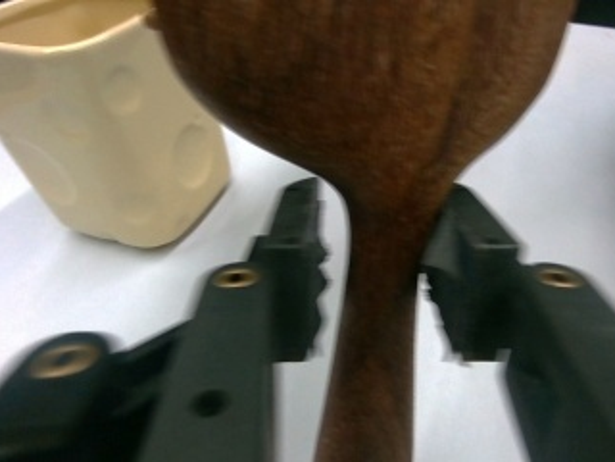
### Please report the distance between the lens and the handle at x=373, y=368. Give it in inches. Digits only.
4

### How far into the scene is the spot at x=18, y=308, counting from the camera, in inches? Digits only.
8

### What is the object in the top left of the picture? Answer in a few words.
A cream-coloured cup-like container

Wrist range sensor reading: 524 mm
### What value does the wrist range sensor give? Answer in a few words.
524 mm

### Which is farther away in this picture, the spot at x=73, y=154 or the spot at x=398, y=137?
spot at x=73, y=154

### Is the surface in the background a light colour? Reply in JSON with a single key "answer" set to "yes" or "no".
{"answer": "yes"}

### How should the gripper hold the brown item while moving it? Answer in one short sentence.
Keep a firm, steady grip on its narrow part so it doesn't twist or slip.

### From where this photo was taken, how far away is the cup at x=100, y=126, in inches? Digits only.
7

